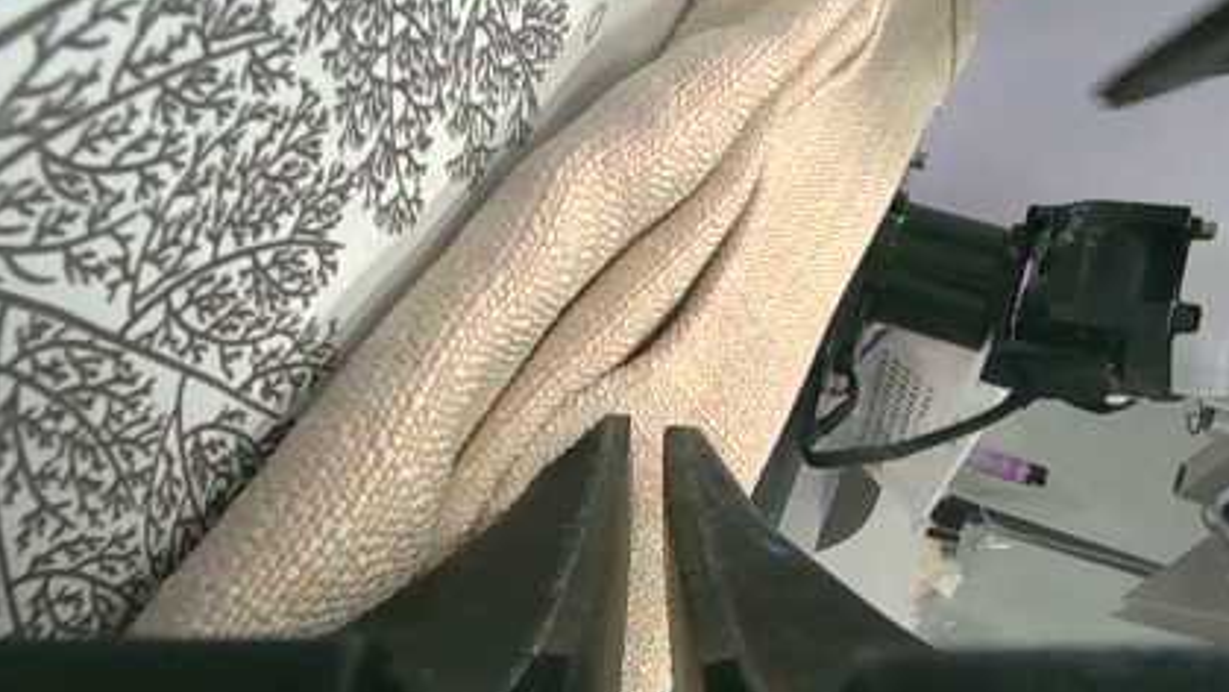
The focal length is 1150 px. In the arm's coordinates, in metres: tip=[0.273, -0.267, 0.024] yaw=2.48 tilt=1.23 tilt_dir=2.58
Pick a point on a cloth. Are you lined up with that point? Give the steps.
Cloth: at (658, 265)
Where the gripper would land if lowered straight down: (641, 442)
Offset right in the picture ≈ 0.002 m
Offset up in the picture ≈ 0.030 m
Picture right, in the arm's axes = (cos(yaw), sin(yaw)) = (cos(2.48), sin(2.48)) = (-0.789, 0.614)
Picture up, in the arm's axes = (-sin(yaw), cos(yaw)) = (-0.614, -0.789)
Move = offset right × picture right + offset up × picture up = 0.002 × (-0.789, 0.614) + 0.030 × (-0.614, -0.789) = (-0.020, -0.022) m
Target = tip + move = (0.273, -0.267) + (-0.020, -0.022) = (0.253, -0.289) m
Distance to move = √((-0.020)² + (-0.022)²) = 0.030 m
Lined up (within 0.02 m)? 0.030 ≥ 0.02, so no
